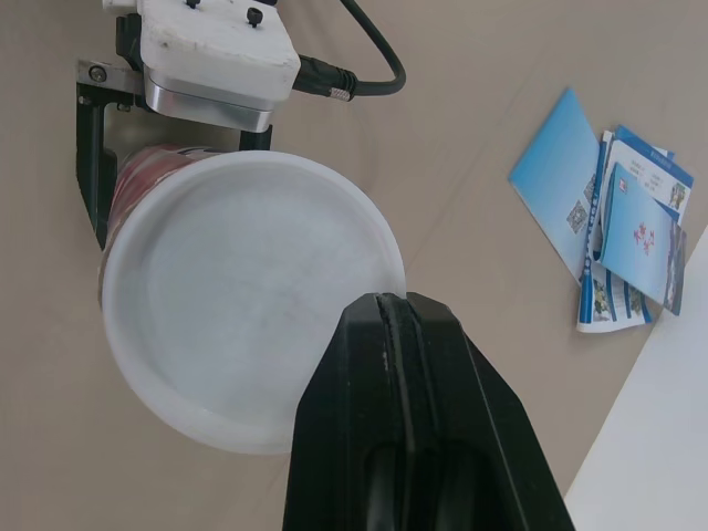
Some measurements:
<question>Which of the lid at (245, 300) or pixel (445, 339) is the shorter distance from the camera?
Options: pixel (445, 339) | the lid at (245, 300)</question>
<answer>pixel (445, 339)</answer>
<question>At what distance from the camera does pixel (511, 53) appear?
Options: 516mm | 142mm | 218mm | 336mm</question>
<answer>336mm</answer>
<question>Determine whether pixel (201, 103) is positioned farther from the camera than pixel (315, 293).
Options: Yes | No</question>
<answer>Yes</answer>
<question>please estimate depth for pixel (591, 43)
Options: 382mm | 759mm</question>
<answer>382mm</answer>
